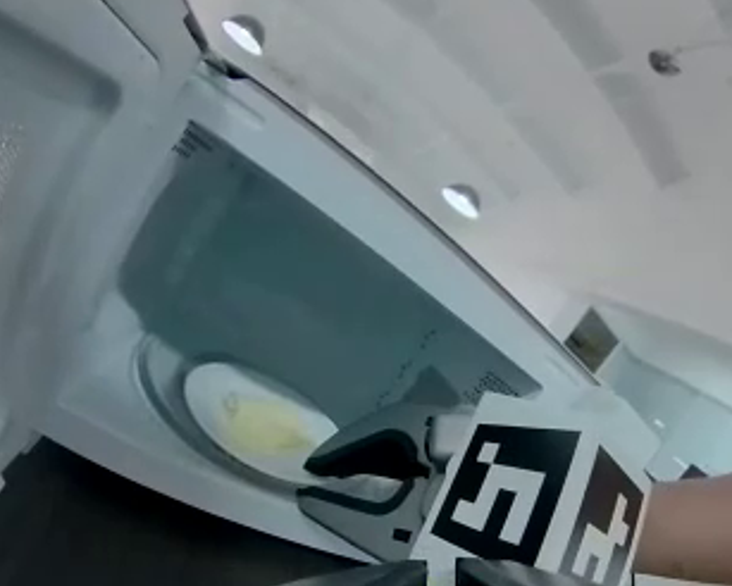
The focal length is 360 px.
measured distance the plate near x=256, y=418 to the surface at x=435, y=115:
525 centimetres
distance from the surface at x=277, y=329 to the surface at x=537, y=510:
40 centimetres
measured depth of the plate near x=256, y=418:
30 centimetres
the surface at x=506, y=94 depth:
370 centimetres
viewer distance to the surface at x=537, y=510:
9 centimetres
